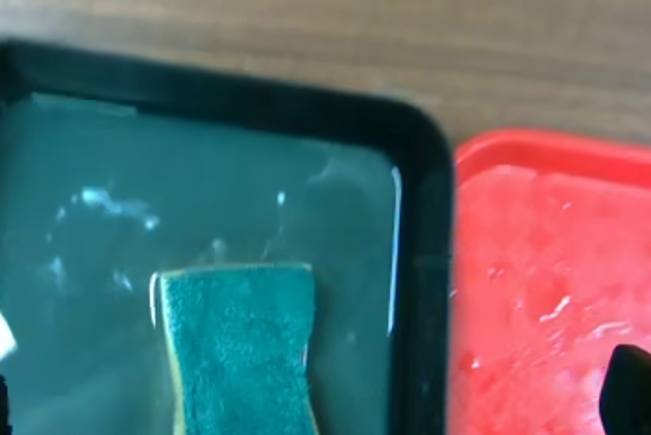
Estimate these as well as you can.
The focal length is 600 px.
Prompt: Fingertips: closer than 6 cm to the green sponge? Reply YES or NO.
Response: NO

